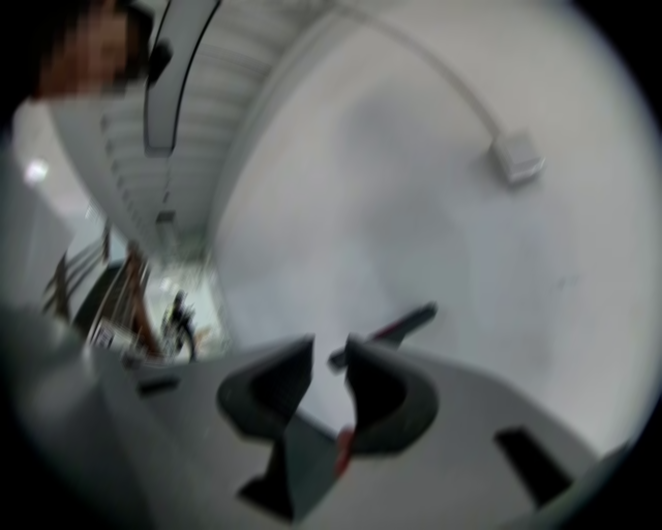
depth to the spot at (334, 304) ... 23 inches.
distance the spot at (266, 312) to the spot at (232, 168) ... 50 inches.
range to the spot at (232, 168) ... 45 inches.
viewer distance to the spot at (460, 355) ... 12 inches.
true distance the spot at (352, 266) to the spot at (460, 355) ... 16 inches.
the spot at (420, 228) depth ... 13 inches.
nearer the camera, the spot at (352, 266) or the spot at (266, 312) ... The spot at (352, 266).
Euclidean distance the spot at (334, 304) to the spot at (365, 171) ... 18 inches.
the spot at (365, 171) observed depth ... 16 inches.
